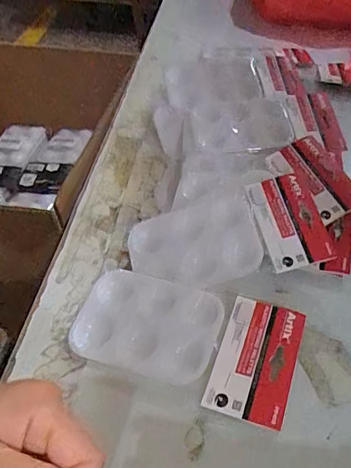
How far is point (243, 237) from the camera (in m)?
0.420
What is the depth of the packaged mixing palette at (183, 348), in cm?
36.7
